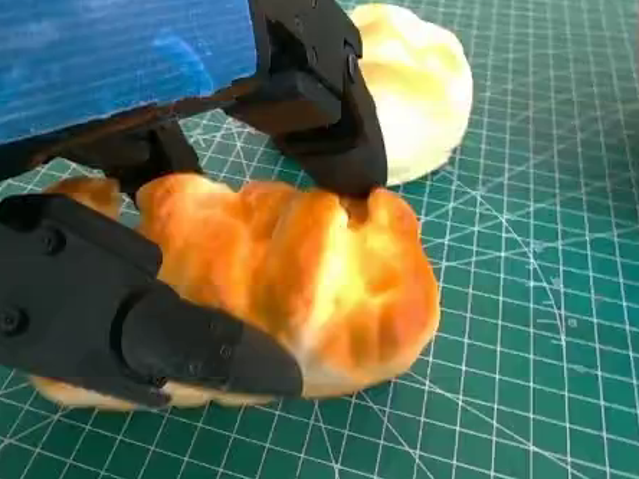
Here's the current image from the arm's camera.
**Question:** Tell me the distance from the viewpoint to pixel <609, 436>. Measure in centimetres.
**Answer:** Approximately 15.7 centimetres.

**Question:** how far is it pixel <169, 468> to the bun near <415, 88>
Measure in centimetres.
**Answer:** Around 14.2 centimetres.

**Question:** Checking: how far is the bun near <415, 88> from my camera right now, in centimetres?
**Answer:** Approximately 19.6 centimetres.

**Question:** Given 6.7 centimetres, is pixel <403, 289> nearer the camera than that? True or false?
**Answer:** false

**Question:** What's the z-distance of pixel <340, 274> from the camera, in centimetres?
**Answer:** Roughly 13.6 centimetres.

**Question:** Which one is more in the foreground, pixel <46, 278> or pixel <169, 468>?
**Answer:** Pixel <46, 278> is in front.

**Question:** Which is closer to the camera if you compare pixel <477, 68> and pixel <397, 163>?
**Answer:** Looks like pixel <397, 163>.

